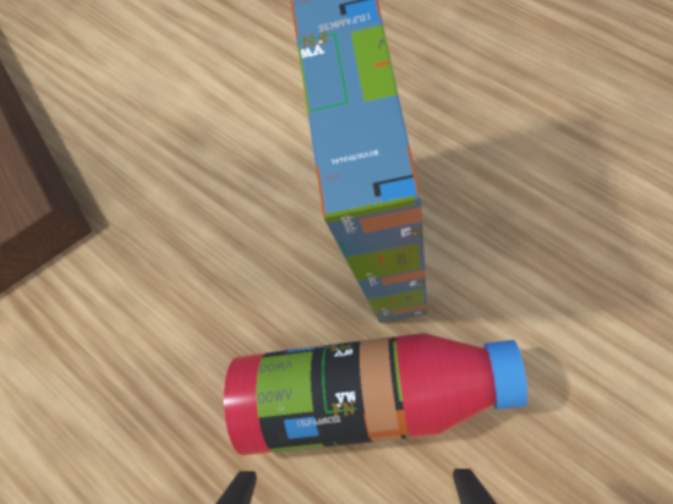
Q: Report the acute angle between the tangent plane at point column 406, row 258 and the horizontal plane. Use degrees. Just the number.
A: 90
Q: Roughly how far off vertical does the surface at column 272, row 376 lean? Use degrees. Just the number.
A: 66
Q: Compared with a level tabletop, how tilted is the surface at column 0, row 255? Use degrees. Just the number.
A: 89
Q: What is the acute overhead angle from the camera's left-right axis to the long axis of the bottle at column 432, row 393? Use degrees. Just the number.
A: 5
